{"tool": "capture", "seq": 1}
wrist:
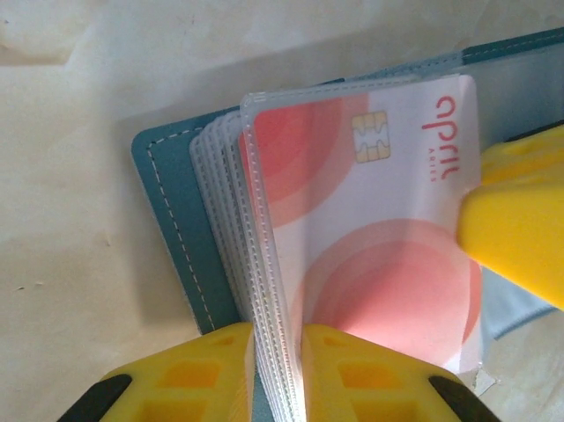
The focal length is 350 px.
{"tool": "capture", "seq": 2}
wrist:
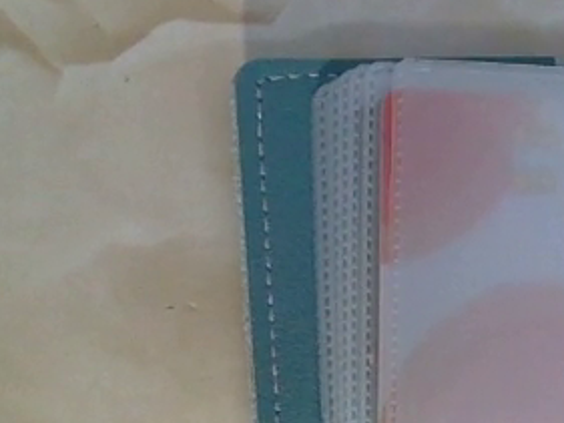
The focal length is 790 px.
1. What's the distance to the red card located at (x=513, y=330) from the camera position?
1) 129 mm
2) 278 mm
1
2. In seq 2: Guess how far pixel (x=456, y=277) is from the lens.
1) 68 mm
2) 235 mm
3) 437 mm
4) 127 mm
4
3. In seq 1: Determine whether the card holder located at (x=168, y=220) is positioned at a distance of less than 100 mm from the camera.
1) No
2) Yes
2
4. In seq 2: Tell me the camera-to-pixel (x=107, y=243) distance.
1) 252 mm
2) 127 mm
2
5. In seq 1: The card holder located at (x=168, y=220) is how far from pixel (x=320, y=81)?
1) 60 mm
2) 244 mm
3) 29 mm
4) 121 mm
1
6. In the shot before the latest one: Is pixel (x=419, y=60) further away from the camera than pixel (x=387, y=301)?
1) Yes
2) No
1
